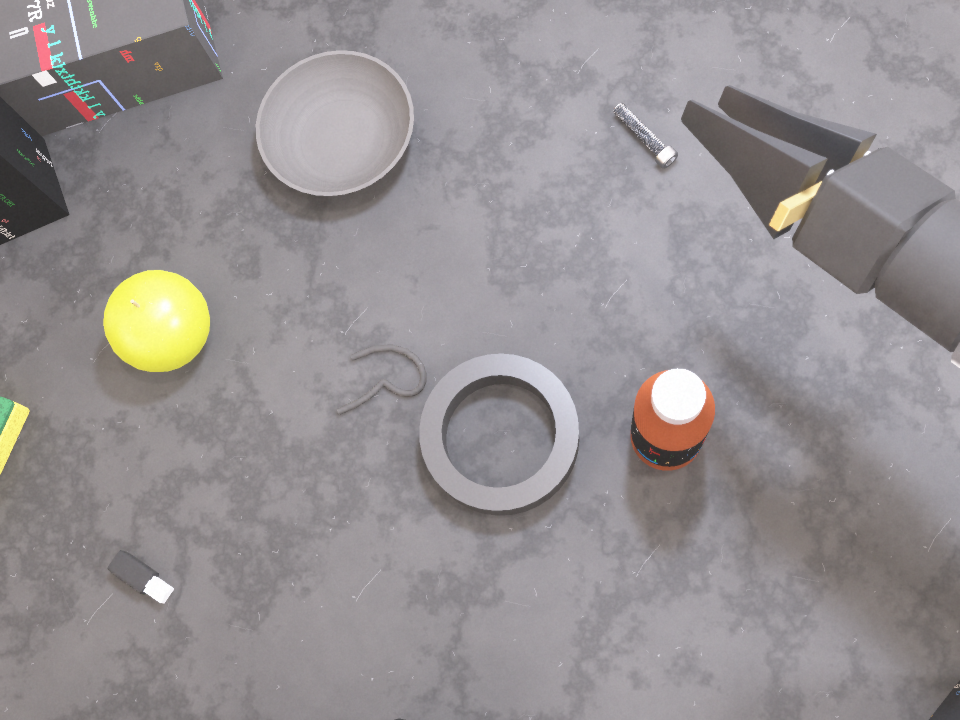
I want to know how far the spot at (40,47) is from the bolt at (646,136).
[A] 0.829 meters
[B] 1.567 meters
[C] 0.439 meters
[C] 0.439 meters
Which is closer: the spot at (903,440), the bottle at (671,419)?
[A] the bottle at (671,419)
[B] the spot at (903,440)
[A] the bottle at (671,419)
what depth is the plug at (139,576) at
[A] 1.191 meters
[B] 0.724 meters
[B] 0.724 meters
